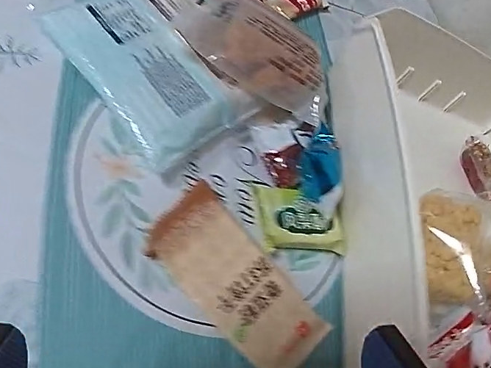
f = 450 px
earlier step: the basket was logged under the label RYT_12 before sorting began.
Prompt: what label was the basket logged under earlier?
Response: RYT_12

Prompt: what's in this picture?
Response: several wrapped packets are lying on a patterned mat next to a white plastic basket with a few more wrapped items inside.

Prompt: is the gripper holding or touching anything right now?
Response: no, it doesn't look like it's holding or touching anything.

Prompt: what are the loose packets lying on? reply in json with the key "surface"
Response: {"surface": "teal and white mat with a leafy circular print"}

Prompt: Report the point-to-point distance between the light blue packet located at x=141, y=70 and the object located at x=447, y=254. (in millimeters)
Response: ~251 millimeters

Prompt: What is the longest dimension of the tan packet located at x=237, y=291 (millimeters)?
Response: ~127 millimeters

